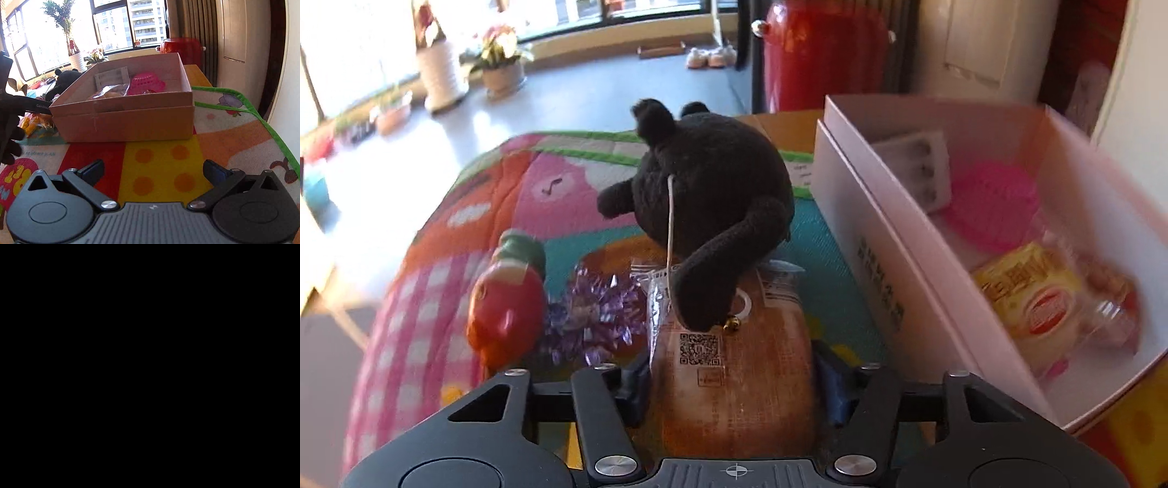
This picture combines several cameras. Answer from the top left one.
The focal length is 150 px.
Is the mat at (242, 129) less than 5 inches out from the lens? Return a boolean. False
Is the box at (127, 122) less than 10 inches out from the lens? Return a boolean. True
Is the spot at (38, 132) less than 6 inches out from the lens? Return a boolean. False
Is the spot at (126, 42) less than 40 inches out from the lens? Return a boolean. False
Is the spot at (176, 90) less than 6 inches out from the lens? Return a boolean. False
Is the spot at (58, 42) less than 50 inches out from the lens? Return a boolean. False
